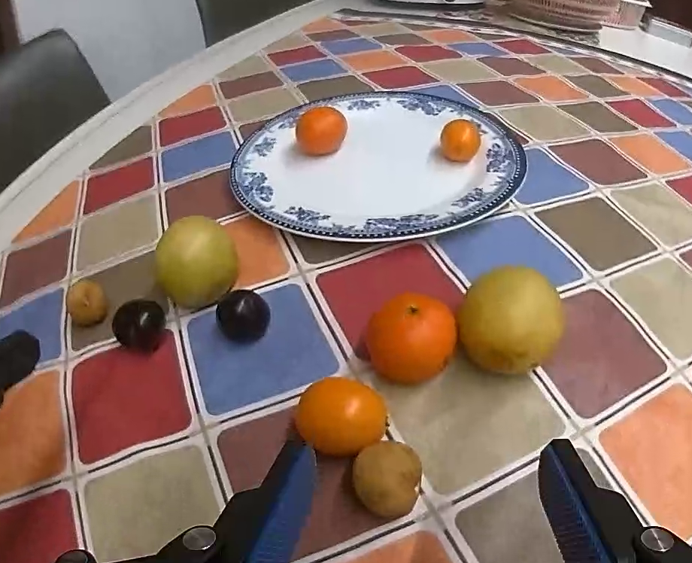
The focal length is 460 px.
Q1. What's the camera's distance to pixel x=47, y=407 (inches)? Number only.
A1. 8.4

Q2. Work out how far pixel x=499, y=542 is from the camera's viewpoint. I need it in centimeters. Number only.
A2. 15.2

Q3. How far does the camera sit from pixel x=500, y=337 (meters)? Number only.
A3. 0.182

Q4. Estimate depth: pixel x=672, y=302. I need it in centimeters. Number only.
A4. 22.9

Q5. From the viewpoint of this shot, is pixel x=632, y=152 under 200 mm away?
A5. no

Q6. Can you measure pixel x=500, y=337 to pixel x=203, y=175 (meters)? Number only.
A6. 0.274

